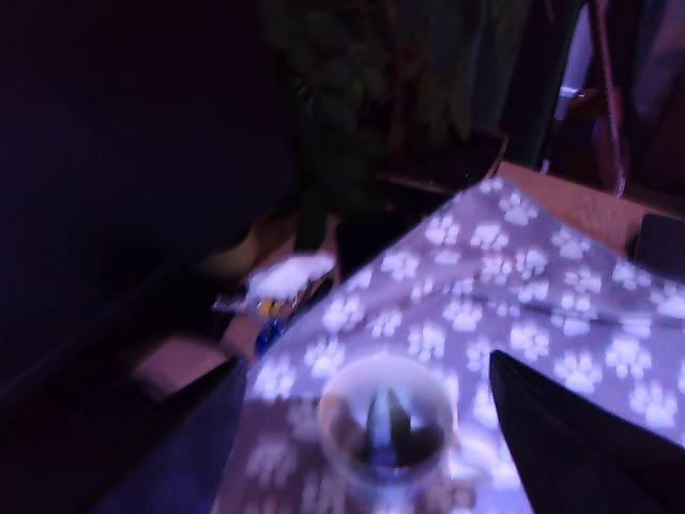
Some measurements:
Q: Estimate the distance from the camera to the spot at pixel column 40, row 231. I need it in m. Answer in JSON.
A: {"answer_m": 0.240}
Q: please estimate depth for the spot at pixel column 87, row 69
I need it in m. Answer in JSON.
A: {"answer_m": 0.224}
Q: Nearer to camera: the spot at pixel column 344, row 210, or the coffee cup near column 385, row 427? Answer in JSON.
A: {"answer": "coffee cup near column 385, row 427"}
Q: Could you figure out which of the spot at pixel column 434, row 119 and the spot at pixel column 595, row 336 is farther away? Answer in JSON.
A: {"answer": "spot at pixel column 434, row 119"}
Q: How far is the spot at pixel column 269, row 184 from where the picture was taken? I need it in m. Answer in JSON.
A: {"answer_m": 0.365}
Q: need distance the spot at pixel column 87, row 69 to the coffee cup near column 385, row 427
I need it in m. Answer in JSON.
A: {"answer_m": 0.266}
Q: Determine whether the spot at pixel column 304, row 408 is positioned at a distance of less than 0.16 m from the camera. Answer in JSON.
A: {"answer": false}
